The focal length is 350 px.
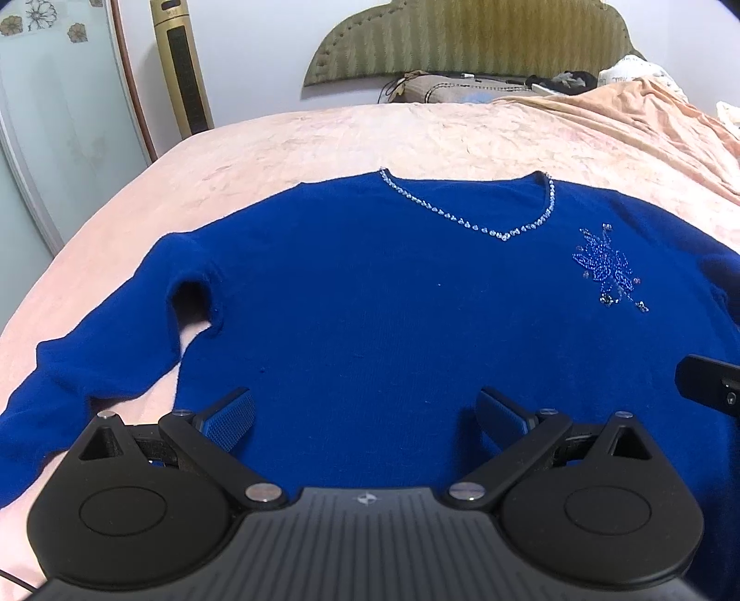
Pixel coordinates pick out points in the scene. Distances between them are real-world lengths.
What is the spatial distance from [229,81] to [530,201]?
4.571 ft

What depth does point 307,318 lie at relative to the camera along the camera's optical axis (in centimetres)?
21.1

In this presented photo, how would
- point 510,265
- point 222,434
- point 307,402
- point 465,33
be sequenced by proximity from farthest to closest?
point 465,33
point 510,265
point 307,402
point 222,434

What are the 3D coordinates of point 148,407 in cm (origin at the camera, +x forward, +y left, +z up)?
(17.0, 13.0, -6.0)

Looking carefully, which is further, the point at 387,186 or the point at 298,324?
the point at 387,186

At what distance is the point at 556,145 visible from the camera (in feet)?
1.391

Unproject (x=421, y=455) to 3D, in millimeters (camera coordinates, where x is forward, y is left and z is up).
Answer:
(145, -25, -67)

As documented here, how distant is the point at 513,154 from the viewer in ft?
1.302

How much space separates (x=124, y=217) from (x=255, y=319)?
0.321 metres

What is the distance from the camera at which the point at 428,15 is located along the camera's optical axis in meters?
1.029

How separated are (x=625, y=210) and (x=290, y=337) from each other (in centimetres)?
33.4

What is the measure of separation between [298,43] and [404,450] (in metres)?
1.494

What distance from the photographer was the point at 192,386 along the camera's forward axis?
0.178 m

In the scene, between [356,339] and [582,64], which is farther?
[582,64]

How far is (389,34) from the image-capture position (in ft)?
3.548

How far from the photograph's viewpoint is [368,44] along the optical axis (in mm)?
1103

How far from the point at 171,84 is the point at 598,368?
1378 mm

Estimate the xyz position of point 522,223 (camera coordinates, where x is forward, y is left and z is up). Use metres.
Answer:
(0.267, -0.132, 0.071)

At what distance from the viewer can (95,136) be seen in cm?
81.9

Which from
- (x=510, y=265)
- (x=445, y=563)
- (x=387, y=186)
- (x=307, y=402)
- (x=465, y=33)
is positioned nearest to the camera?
(x=445, y=563)

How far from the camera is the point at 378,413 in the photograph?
162 mm

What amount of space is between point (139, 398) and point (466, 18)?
1650 millimetres

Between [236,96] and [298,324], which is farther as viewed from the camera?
[236,96]
